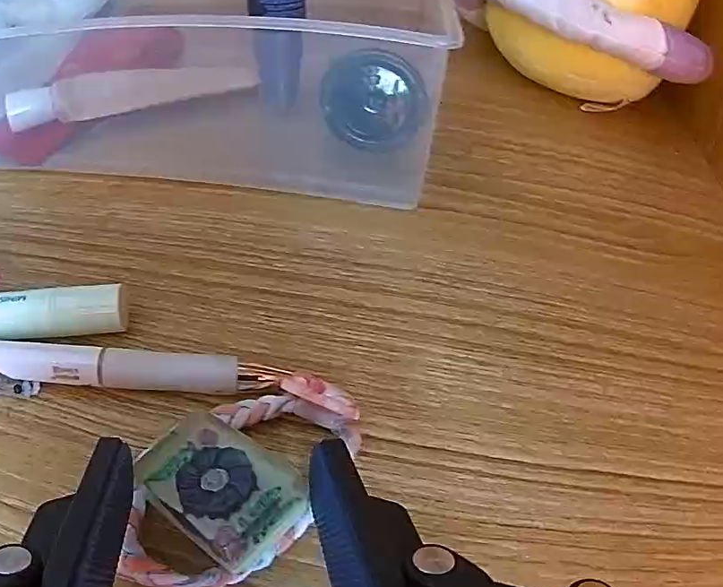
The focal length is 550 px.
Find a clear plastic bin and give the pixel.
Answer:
(174, 145)

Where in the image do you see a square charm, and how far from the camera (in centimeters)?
[223, 492], 11.5 centimeters

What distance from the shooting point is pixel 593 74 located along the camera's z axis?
265 mm

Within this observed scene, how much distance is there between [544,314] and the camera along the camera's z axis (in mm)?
188

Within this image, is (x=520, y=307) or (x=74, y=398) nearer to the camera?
(x=74, y=398)

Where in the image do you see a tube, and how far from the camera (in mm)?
[129, 94], 188 mm

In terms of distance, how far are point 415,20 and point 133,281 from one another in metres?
0.231

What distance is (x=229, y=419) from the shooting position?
0.461ft

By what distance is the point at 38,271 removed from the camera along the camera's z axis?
180 millimetres

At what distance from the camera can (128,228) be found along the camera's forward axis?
20.0 cm

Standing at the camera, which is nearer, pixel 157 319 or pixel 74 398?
pixel 74 398

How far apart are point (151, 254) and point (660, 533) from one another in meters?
0.194

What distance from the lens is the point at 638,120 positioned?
0.313 metres

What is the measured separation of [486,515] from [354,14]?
0.918 ft

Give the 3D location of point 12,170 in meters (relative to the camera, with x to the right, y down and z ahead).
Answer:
(-0.165, -0.063, 0.224)

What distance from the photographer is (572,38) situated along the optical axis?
23.2 cm

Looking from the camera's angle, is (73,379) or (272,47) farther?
(272,47)

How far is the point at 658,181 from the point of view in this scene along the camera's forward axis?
26.4 centimetres

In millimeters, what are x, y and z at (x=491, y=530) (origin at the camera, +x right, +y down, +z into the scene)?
(37, 60, 133)

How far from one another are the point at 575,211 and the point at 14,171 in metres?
0.262
